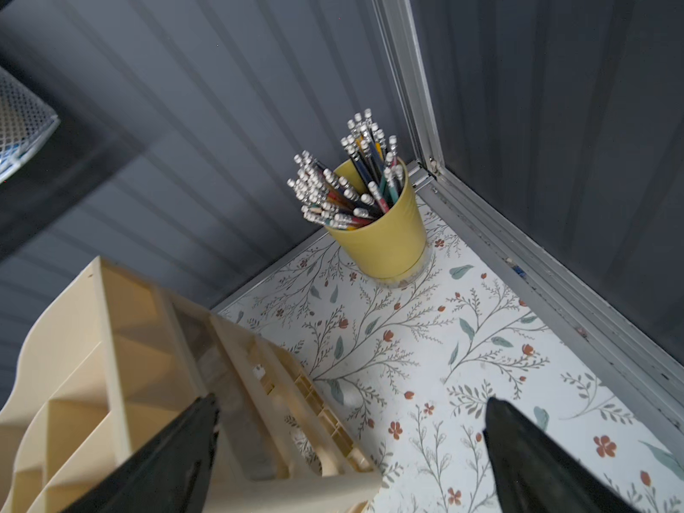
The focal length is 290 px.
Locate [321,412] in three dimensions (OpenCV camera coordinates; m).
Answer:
(-0.025, 0.181, 0.363)

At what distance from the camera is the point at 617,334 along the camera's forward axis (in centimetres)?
30.3

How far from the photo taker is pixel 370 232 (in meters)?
0.315

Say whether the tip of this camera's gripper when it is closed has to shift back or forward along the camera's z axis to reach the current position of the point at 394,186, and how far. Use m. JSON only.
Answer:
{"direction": "forward", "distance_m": 0.198}

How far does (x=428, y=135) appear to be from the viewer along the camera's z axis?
50.6cm

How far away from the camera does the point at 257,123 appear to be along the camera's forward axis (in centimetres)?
43.0

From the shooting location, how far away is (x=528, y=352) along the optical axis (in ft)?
1.039

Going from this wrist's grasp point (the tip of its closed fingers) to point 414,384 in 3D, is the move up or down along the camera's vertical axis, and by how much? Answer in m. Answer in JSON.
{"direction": "down", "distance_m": 0.099}

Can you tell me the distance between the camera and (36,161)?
0.367 m

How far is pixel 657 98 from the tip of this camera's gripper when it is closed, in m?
0.254

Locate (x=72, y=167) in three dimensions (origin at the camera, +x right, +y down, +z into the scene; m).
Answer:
(-0.346, -0.107, 0.383)

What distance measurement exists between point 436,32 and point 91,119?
42.9 cm

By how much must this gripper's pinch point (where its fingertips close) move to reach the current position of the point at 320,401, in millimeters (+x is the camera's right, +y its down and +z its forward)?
(-32, 126, 281)

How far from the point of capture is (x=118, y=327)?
19.3 centimetres

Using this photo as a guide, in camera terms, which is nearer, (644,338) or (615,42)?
(615,42)

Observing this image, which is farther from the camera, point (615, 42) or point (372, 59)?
point (372, 59)

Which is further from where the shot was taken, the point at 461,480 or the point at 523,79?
the point at 461,480

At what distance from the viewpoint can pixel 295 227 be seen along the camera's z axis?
0.579 meters

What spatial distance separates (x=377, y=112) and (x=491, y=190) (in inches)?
8.82

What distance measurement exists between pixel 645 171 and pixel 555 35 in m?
0.117

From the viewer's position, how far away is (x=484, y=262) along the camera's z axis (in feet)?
1.283

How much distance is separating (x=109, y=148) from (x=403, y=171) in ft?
1.242

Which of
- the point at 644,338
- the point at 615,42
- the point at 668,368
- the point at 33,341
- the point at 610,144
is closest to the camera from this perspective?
the point at 615,42

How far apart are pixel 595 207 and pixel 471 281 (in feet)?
0.507

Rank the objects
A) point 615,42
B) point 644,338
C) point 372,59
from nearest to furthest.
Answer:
point 615,42
point 644,338
point 372,59

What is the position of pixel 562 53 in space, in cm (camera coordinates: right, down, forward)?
(17.0, -14.5, 21.1)

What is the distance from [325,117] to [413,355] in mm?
360
